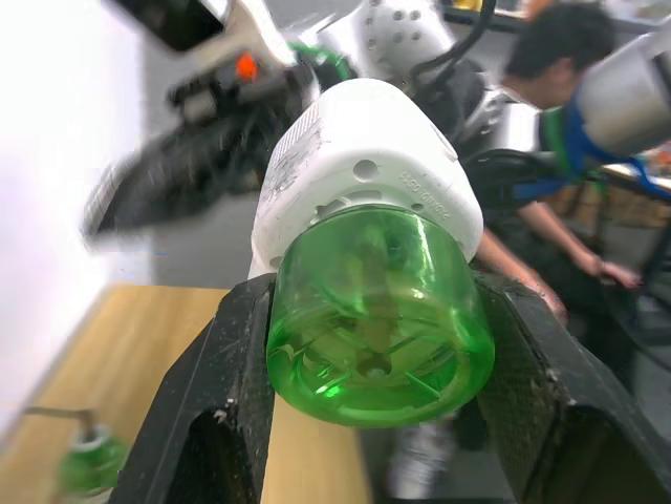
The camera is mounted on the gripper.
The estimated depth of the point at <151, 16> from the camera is 0.161 m.
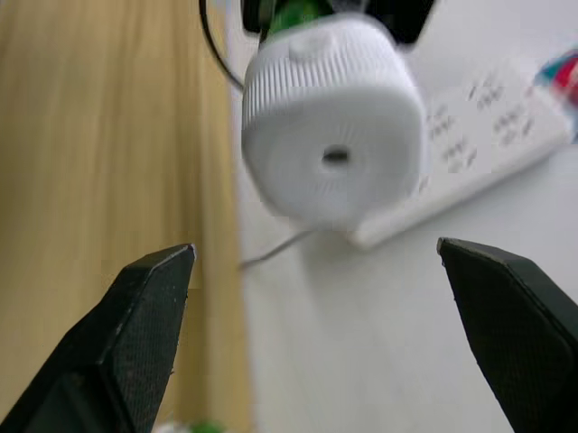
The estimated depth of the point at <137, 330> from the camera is 0.065 m.
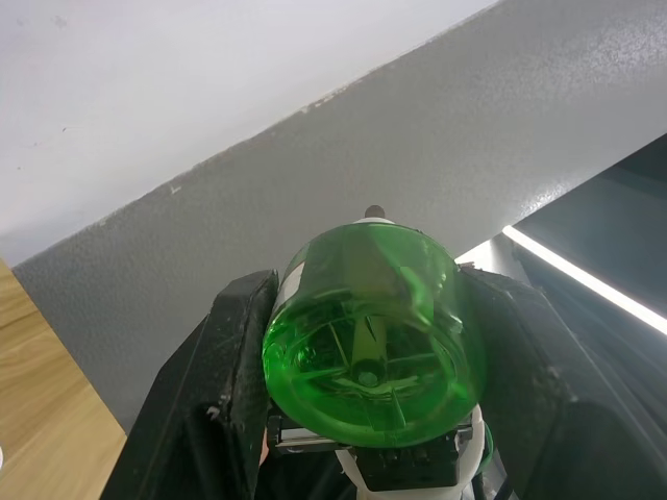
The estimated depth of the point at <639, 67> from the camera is 0.767 m.
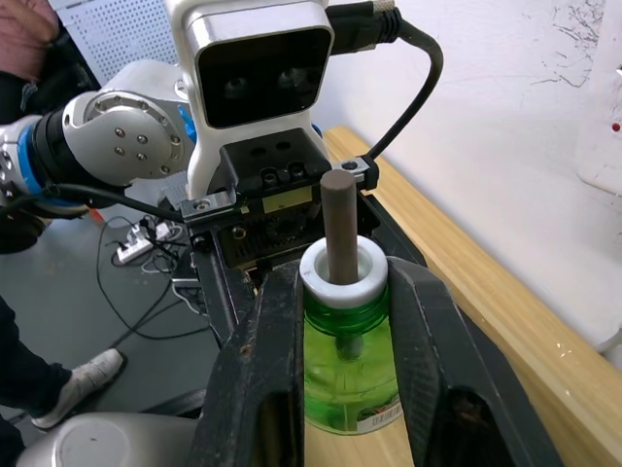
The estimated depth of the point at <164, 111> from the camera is 0.199 m.
